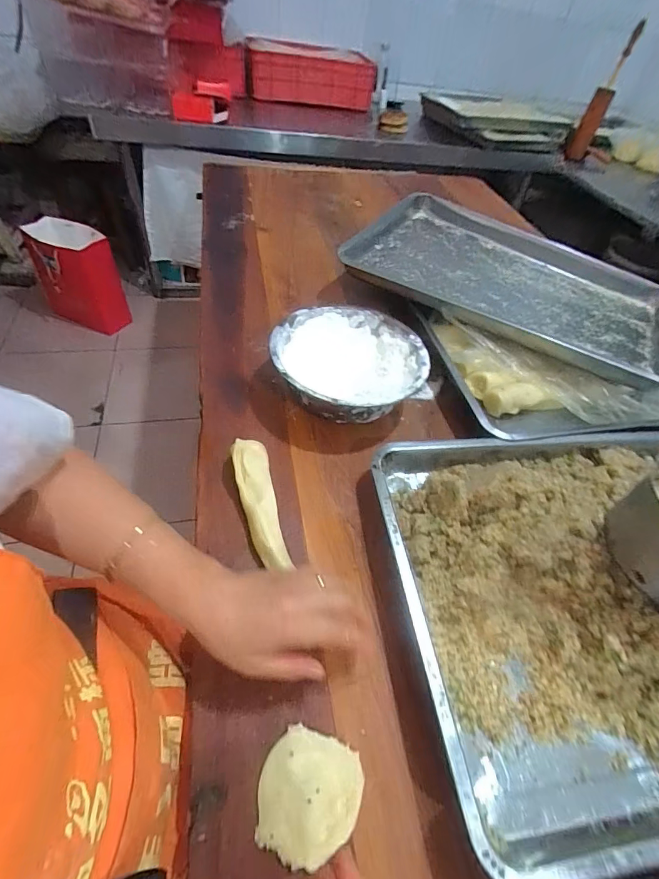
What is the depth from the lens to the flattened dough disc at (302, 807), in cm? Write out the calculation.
Edge pixels: (309, 728), (309, 874)
Physical size across the line of sight ≈ 11.5 cm
Apparent size = 874 − 728 = 146 px
Focal length ≈ 400 px
Depth = focal length × physical size / apparent size = 400 × 11.5 / 146 = 31.5 cm
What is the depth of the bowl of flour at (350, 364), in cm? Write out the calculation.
Edge pixels: (270, 361), (430, 361)
Physical size across the line of sight ≈ 24.0 cm
Apparent size = 430 − 270 = 160 px
Depth = focal length × physical size / apparent size = 400 × 24.0 / 160 = 60.0 cm
